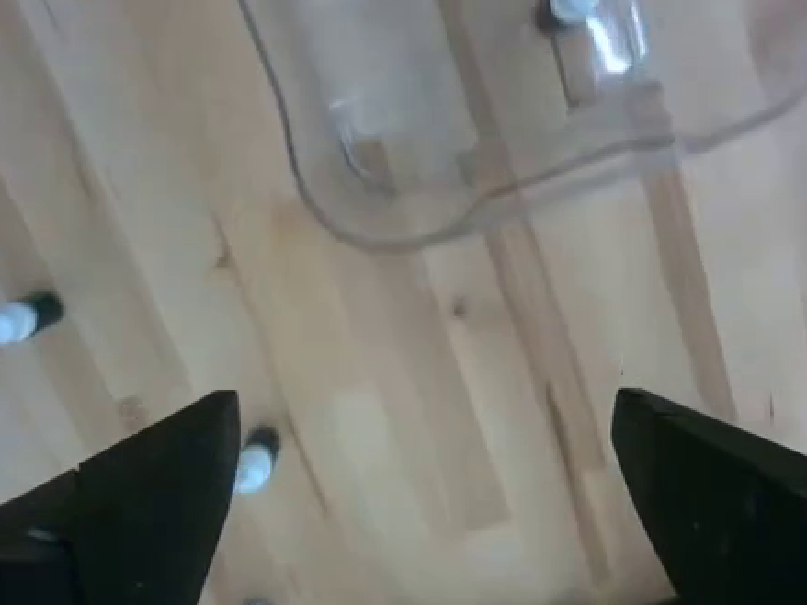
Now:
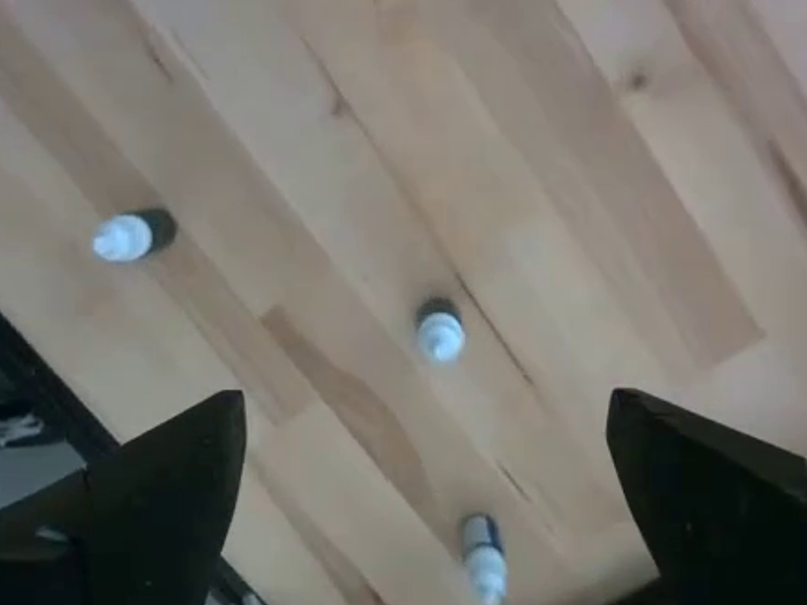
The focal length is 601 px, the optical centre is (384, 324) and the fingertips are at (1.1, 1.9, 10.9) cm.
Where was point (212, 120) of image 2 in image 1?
[117, 240]
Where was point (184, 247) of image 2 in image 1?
[66, 330]
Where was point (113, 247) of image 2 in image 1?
out of view
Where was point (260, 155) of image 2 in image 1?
[150, 279]
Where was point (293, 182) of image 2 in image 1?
[172, 307]
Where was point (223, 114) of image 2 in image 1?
[128, 239]
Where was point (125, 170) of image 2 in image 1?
[34, 261]
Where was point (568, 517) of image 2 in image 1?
out of view
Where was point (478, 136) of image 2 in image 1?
[330, 317]
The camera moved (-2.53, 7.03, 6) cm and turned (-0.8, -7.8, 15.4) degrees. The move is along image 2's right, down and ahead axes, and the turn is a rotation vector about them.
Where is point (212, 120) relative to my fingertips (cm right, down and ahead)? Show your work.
In image 1: (117, 240)
Lens distortion: small
Corrected for the turn = (117, 240) rotated by (0.8, 7.8, -15.4) degrees = (196, 296)
Shift in y = 296 - 120 = 176 px
Pixels from centre = 296 - 324 = -28 px
Depth = (focal length · move down - pixels from centre · move ahead) / shift = (601 · 7.03 - (-28) · 6) / 176 = (4225.03 - (-168)) / 176 = 4393.03 / 176 = 25.0 cm
Right of the camera = (x - centre x) · depth / focal length = (212 - 384) · 25.0 / 601 = -7.2 cm
Down from the camera = (y - centre y) · depth / focal length = (120 - 324) · 25.0 / 601 = -8.5 cm
Offset = (right, down, depth) - fingertips = (-7.2, -8.5, 25.0) - (1.1, 1.9, 10.9) = (-8.3, -10.4, 14.1) cm
Between the fingers? no
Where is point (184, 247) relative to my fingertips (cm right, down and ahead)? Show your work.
In image 1: (66, 330)
Lens distortion: small
Corrected for the turn = (66, 330) rotated by (0.8, 7.8, -15.4) degrees = (174, 390)
Shift in y = 390 - 247 = 143 px
Pixels from centre = 390 - 324 = 66 px
Depth = (focal length · move down - pixels from centre · move ahead) / shift = (601 · 7.03 - 66 · 6) / 143 = (4225.03 - 396) / 143 = 3829.03 / 143 = 26.8 cm
Right of the camera = (x - centre x) · depth / focal length = (184 - 384) · 26.8 / 601 = -8.9 cm
Down from the camera = (y - centre y) · depth / focal length = (247 - 324) · 26.8 / 601 = -3.4 cm
Offset = (right, down, depth) - fingertips = (-8.9, -3.4, 26.8) - (1.1, 1.9, 10.9) = (-10.0, -5.3, 15.9) cm
Between the fingers? no
